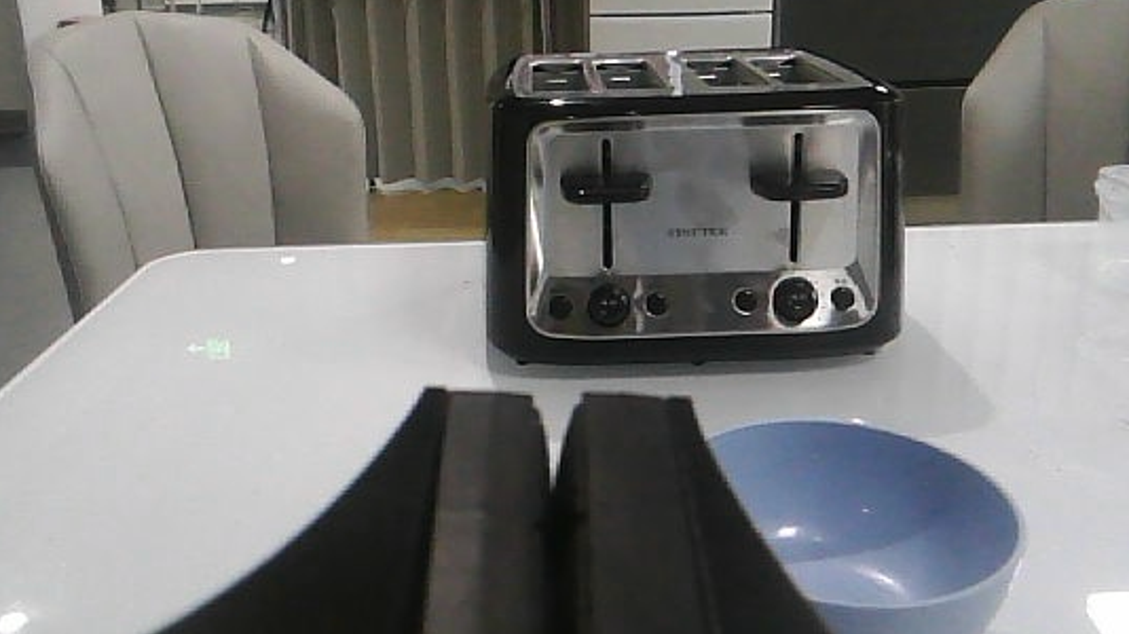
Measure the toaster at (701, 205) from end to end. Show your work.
Physical size ≈ 25.2 cm
Endpoints: (489, 210), (899, 202)
Size in pixels = √((899 - 489)² + (210 - 202)²) = 410 px
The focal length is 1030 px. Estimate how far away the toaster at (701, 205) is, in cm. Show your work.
Depth = focal length · physical size / size in pixels = 1030 · 25.2 / 410 = 63.3 cm
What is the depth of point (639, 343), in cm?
64.3
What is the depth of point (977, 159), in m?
1.723
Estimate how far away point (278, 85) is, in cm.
167.0
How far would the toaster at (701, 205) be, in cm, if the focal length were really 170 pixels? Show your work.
Depth = focal length · physical size / size in pixels = 170 · 25.2 / 410 = 10.4 cm
